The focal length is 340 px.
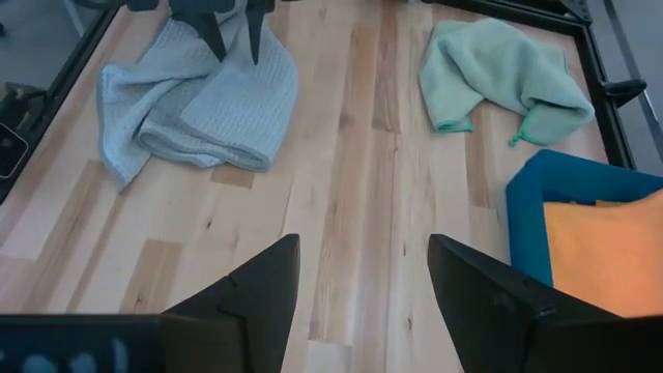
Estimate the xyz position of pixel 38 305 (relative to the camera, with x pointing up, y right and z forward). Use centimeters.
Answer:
(-10.4, -26.3, 29.6)

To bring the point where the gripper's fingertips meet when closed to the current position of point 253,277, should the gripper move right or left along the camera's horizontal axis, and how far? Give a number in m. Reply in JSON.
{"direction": "left", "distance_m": 0.028}

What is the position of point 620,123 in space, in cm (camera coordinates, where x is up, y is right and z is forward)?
(9.7, 43.0, 49.7)

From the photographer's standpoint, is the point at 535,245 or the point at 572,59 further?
the point at 572,59

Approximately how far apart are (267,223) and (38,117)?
278 mm

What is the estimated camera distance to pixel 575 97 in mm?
439

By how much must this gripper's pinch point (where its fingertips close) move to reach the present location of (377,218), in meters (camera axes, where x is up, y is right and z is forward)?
(-0.016, 0.041, 0.278)

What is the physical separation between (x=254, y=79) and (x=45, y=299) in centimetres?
31.0

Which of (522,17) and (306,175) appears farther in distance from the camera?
(522,17)

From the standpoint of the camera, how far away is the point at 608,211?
0.401 metres

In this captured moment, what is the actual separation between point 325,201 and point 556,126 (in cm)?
33.8

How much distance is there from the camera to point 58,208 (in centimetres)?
33.3

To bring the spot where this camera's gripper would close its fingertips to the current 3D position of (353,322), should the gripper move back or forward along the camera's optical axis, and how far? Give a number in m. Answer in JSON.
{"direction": "forward", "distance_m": 0.226}

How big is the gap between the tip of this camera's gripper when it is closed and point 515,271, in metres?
0.045

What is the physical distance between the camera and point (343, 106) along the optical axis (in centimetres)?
44.7

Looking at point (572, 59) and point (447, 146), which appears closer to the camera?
point (447, 146)

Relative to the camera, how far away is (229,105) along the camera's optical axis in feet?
1.302

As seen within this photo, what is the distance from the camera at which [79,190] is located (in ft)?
1.129

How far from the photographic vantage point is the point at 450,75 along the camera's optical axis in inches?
18.88

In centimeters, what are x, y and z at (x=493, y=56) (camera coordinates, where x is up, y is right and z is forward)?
(19.0, 23.1, 48.0)

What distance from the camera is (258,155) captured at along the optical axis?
1.248 ft

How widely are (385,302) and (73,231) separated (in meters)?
0.321

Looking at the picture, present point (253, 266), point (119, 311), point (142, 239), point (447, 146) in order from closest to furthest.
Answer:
point (253, 266) < point (119, 311) < point (142, 239) < point (447, 146)

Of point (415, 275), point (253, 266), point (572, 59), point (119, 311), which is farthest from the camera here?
point (572, 59)

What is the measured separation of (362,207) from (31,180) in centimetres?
34.8

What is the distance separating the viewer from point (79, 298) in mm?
304

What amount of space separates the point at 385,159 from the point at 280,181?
0.136 metres
